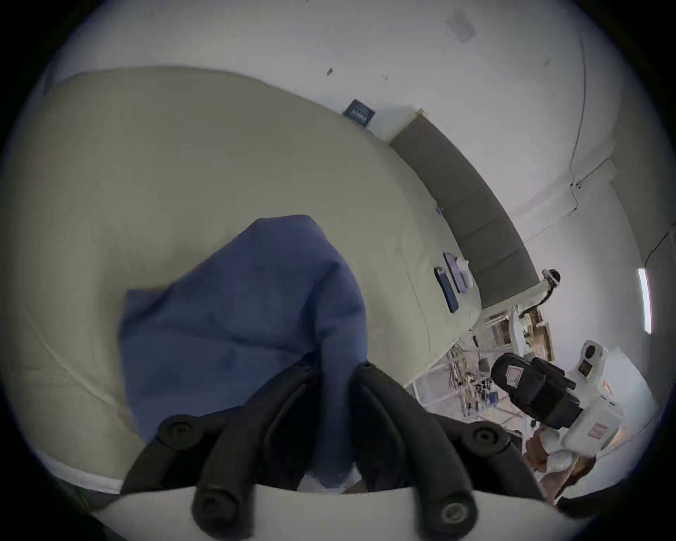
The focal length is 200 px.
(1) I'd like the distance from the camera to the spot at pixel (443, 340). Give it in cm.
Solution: The camera is 44.7 cm from the spot at pixel (443, 340).
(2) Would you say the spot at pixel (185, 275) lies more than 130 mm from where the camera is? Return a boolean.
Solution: True
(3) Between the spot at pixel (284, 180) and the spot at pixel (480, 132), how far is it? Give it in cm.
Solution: Around 175.7 cm, point to point.
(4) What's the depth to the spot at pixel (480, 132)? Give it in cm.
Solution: Maybe 108.9 cm.
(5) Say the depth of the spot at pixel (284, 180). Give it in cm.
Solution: I'd estimate 33.8 cm.
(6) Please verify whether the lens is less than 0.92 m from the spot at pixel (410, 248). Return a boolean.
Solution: True
